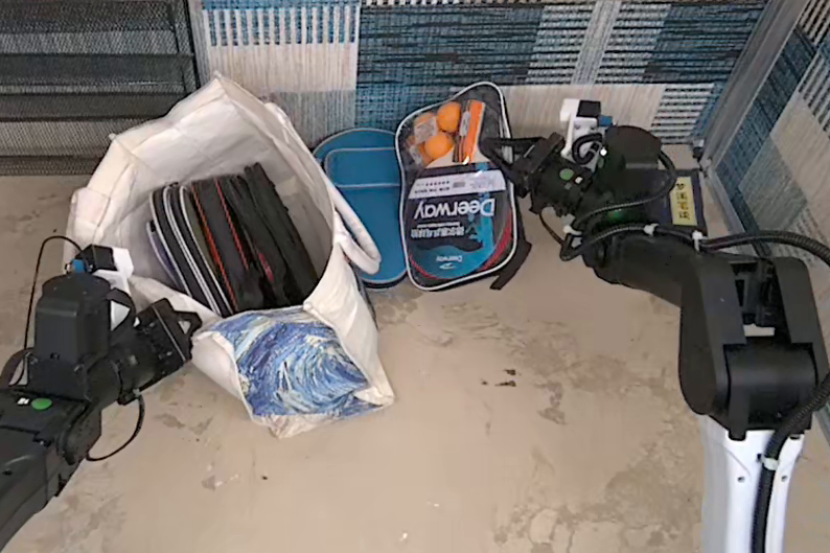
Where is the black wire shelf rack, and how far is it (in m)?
(23, 47), 1.110 m
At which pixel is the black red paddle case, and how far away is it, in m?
(238, 242), 0.917 m
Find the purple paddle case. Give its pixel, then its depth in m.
(174, 236), 0.891 m
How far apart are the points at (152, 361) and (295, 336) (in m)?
0.159
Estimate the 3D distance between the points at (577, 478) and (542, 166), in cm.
36.5
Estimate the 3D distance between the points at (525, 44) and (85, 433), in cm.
81.8
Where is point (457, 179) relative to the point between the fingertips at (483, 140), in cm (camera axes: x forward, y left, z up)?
0.3, 3.3, -5.0
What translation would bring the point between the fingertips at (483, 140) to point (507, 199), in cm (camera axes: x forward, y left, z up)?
-5.0, -1.8, -7.8
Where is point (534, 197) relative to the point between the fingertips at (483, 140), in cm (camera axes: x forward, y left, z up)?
-5.2, -5.1, -7.5
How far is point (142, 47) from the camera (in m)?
1.122
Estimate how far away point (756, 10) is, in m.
1.083
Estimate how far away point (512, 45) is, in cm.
112.6
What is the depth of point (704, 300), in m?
0.629
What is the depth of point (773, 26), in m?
1.066
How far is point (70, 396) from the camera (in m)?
0.655
